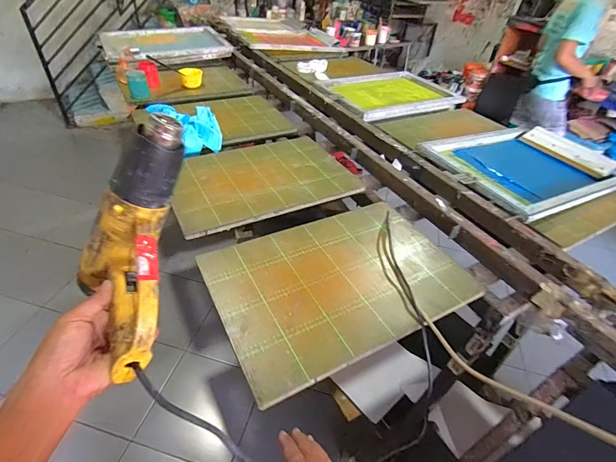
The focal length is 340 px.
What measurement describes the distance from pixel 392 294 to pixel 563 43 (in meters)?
2.190

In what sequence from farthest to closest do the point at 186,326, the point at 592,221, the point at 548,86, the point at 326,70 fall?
the point at 548,86 → the point at 326,70 → the point at 186,326 → the point at 592,221

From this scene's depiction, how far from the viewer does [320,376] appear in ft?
2.090

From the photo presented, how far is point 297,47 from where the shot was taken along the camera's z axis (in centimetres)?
223.3

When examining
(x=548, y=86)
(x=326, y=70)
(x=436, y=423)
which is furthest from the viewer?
(x=548, y=86)

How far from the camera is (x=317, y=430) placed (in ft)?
4.462

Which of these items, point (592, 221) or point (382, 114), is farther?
point (382, 114)

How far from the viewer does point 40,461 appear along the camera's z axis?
0.995 feet

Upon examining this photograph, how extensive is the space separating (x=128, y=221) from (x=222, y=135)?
1.006 m

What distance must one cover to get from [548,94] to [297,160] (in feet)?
6.587

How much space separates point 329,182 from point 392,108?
734 mm

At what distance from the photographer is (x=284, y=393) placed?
61.0cm

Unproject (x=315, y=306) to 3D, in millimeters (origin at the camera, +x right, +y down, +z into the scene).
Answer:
(17, 164, 746)

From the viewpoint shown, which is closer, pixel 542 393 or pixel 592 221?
pixel 542 393

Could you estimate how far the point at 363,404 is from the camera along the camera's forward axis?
1211 mm

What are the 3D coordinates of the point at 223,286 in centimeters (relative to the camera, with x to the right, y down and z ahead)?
(-19.0, 12.5, 77.1)

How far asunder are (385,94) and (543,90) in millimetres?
1317

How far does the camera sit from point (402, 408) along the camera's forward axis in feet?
3.869

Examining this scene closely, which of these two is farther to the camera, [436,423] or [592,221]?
[436,423]

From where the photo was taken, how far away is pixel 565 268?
86.9 centimetres

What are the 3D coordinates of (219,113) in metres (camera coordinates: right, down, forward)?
(-0.383, -0.508, 1.484)

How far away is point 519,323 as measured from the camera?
1.125m

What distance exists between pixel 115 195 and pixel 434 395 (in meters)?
1.022
